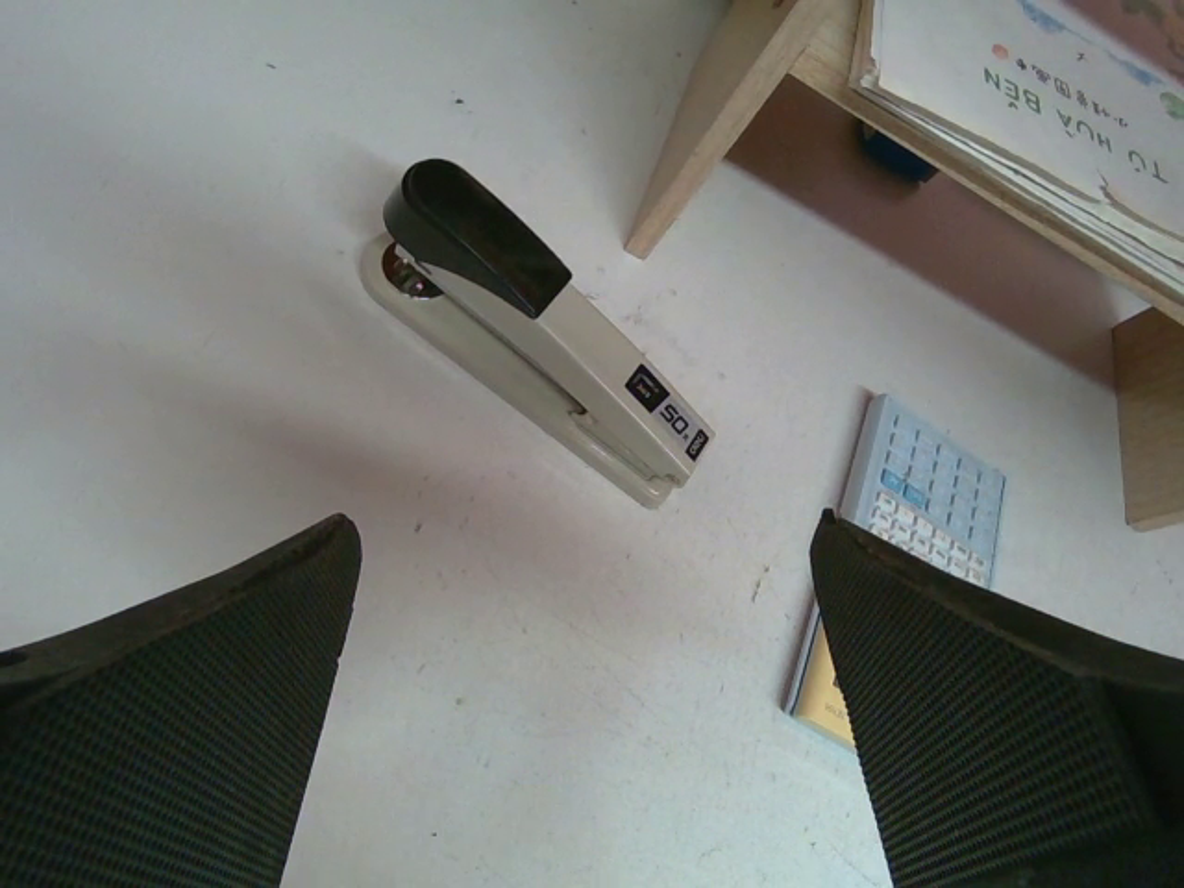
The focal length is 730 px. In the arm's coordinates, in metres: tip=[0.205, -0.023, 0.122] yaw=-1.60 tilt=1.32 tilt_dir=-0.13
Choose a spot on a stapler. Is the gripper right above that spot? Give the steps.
Stapler: at (457, 267)
Where the gripper would land: (458, 624)
Error right in the image ≈ -0.019 m
Error up in the image ≈ 0.109 m
Image right, in the arm's axes = (cos(yaw), sin(yaw)) = (cos(-1.60), sin(-1.60)) = (-0.029, -1.000)
Image up, in the arm's axes = (-sin(yaw), cos(yaw)) = (1.000, -0.029)
Move = error right × image right + error up × image up = -0.019 × (-0.029, -1.000) + 0.109 × (1.000, -0.029) = (0.110, 0.016) m
Goal = tip + move = (0.205, -0.023) + (0.110, 0.016) = (0.315, -0.007) m
Distance to move = √(0.110² + 0.016²) = 0.111 m
Lined up (within 0.02 m)? 0.111 ≥ 0.02, so no
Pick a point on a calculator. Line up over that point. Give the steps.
Calculator: at (922, 491)
Where the gripper would land: (458, 624)
Error right in the image ≈ 0.205 m
Error up in the image ≈ 0.071 m
Image right, in the arm's axes = (cos(yaw), sin(yaw)) = (cos(-1.60), sin(-1.60)) = (-0.029, -1.000)
Image up, in the arm's axes = (-sin(yaw), cos(yaw)) = (1.000, -0.029)
Move = error right × image right + error up × image up = 0.205 × (-0.029, -1.000) + 0.071 × (1.000, -0.029) = (0.065, -0.207) m
Goal = tip + move = (0.205, -0.023) + (0.065, -0.207) = (0.270, -0.230) m
Distance to move = √(0.065² + (-0.207)²) = 0.217 m
Lined up already (within 0.02 m)? 0.217 ≥ 0.02, so no
